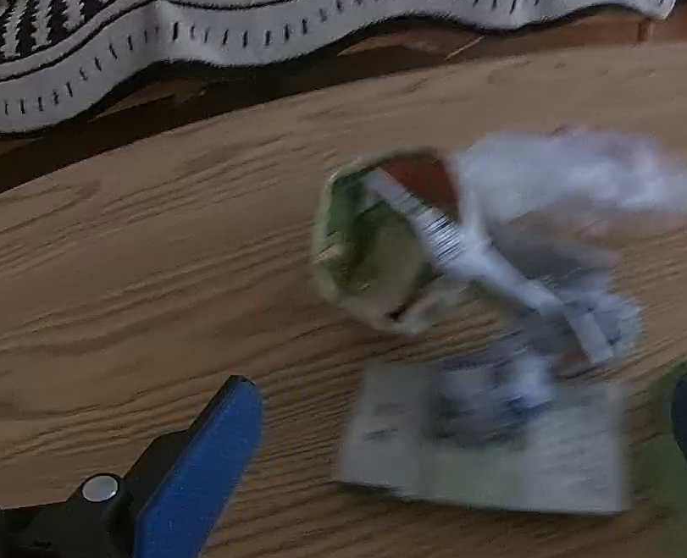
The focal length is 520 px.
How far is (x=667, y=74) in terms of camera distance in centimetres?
37.3

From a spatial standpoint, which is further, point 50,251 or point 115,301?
point 50,251

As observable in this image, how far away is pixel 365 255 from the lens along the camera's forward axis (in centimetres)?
21.1

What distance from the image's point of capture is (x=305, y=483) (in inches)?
7.54

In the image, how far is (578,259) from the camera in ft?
0.731

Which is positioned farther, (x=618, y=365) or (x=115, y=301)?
(x=115, y=301)

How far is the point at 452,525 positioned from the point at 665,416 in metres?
0.100

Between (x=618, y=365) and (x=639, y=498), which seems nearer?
(x=639, y=498)

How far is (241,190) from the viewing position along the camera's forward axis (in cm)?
31.7

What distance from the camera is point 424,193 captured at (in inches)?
8.12

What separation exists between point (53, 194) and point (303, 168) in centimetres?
19.9

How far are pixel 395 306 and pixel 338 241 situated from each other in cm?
4.3

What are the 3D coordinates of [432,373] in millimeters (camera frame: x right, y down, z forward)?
(34, 37, 199)

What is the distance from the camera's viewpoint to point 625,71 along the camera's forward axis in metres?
0.377

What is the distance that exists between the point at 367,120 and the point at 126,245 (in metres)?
0.183

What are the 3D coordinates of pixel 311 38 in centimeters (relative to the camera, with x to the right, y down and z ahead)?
(-6.6, -38.3, 78.0)

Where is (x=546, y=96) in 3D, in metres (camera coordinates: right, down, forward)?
(0.151, -0.140, 0.357)

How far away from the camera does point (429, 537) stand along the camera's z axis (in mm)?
171

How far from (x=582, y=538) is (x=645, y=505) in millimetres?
29

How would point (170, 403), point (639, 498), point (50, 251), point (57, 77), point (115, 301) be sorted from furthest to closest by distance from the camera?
point (57, 77)
point (50, 251)
point (115, 301)
point (170, 403)
point (639, 498)

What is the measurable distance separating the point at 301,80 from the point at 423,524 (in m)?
0.793

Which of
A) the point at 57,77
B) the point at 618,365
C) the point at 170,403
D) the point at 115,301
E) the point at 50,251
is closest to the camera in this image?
the point at 618,365

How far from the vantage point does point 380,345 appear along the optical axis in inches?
9.06
